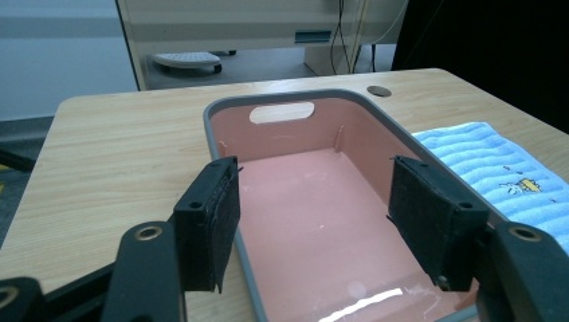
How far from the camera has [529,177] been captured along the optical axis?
373 millimetres

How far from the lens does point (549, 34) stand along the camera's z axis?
939mm

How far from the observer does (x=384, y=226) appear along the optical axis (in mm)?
306

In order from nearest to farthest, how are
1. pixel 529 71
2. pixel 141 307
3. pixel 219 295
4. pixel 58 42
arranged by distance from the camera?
pixel 141 307, pixel 219 295, pixel 529 71, pixel 58 42

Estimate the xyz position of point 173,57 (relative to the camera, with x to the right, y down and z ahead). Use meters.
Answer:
(-0.684, -0.645, 1.807)

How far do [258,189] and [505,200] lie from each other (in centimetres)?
28.7

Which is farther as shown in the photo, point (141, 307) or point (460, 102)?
point (460, 102)

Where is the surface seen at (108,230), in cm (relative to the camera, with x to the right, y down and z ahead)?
(-16.9, 6.7, 27.8)

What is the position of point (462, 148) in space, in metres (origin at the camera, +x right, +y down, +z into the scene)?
(0.255, -0.017, 0.411)

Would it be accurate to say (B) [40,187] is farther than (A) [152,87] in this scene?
No

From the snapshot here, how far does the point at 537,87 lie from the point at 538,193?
0.899 metres

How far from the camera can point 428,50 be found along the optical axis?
137.2 centimetres

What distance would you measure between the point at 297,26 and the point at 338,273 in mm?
1428

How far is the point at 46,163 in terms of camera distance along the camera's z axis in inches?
13.45

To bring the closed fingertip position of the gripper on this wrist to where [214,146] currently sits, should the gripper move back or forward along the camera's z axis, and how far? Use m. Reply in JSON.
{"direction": "forward", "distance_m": 0.138}

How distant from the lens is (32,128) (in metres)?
1.239

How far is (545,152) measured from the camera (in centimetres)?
45.2

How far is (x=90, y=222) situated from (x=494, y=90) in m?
1.368

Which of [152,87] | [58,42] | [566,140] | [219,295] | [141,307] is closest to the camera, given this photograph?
[141,307]

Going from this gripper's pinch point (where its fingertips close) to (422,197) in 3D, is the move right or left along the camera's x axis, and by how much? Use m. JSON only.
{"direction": "right", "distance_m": 0.029}

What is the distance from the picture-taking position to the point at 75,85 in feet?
3.994

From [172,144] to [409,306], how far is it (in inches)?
12.88

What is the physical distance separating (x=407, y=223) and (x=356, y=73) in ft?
6.245

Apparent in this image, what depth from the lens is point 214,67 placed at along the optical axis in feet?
6.309

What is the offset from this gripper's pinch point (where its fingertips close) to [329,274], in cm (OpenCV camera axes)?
(3.0, 9.5, 14.6)

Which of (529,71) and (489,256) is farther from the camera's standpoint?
(529,71)

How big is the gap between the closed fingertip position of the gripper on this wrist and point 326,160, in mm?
274
